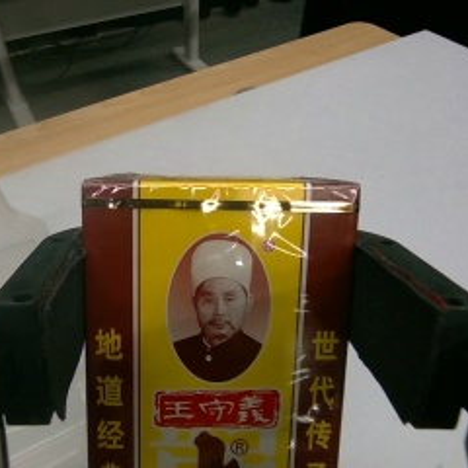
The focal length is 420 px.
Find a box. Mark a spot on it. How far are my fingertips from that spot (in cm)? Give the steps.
Where the fingertips would meet: pixel (209, 262), depth ≈ 11.4 cm
Box: pixel (217, 264), depth ≈ 8.8 cm
Ahead = object depth − fingertip depth = 8.8 − 11.4 = -2.6 cm
Right of the fingertips ≈ -0.1 cm
Down from the fingertips ≈ -0.1 cm
Distance = √(ahead² + right² + down²) = √((-2.6)² + (-0.1)² + (-0.1)²) = 2.6 cm
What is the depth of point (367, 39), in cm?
52.4
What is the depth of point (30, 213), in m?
0.318
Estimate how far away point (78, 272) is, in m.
0.085
